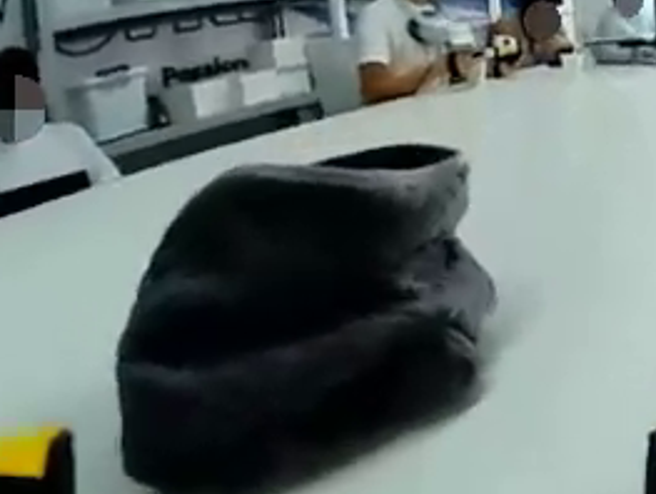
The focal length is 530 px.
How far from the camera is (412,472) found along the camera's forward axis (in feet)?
0.808

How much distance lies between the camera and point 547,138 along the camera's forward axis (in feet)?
2.772

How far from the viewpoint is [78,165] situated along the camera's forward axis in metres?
1.655

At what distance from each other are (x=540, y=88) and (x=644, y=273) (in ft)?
4.185

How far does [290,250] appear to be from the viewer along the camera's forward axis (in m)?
0.273

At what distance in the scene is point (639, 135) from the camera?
775 mm

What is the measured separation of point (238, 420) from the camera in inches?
9.90

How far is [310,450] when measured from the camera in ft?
0.891

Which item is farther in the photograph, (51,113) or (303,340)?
(51,113)

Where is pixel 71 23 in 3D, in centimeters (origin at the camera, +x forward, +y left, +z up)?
(212.5, 125.8, 101.9)

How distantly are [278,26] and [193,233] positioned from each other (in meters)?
3.775

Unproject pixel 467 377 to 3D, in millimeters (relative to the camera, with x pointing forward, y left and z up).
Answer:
(290, -79, -77)

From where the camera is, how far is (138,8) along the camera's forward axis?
2.245 m

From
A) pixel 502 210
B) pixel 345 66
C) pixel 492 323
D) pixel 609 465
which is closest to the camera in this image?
pixel 609 465

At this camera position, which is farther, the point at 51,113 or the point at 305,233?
the point at 51,113

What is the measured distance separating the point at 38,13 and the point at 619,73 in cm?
256.7

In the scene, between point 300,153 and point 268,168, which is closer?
point 268,168

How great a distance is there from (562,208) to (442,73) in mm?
1367

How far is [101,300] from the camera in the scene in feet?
1.655

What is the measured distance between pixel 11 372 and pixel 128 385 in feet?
0.735

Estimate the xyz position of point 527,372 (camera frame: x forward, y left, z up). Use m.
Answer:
(0.300, -0.121, -0.080)

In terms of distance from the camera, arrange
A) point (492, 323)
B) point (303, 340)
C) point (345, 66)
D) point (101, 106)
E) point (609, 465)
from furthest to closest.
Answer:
point (101, 106) > point (345, 66) > point (492, 323) > point (303, 340) > point (609, 465)

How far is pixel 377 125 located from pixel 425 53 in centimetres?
71.0
